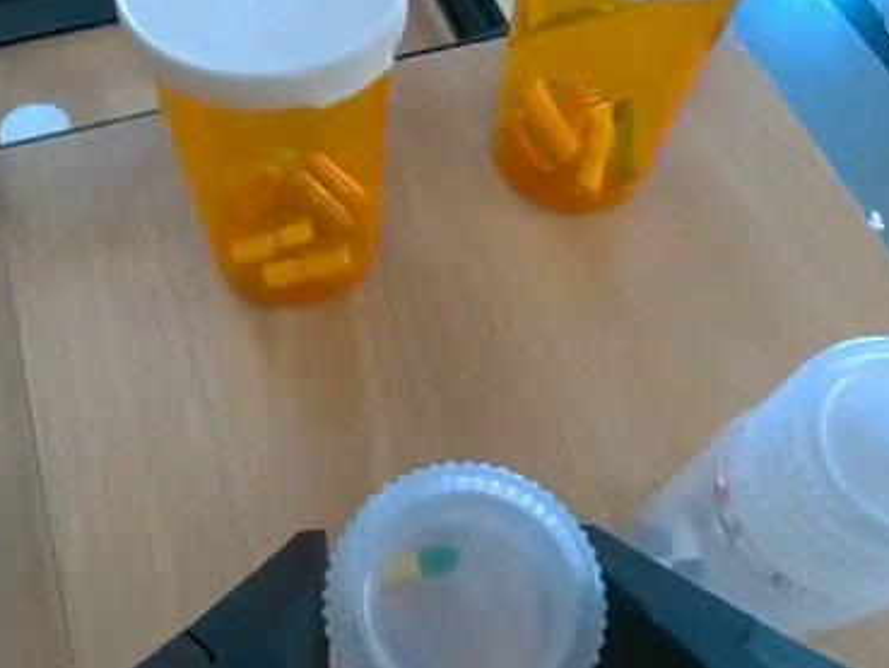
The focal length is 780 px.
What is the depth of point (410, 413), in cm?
15.6
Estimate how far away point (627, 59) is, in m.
0.14
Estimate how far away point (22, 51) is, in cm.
38.7
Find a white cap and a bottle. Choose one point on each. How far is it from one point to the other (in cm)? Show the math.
White cap: pixel (258, 51), depth ~ 10.9 cm
Bottle: pixel (863, 490), depth ~ 9.3 cm
Gap in the image plane ~ 9.7 cm
Depth gap = 10.9 - 9.3 = 1.6 cm
Distance = sqrt(gap in the image plane**2 + depth gap**2) = sqrt(9.7**2 + 1.6**2) = 9.8 cm
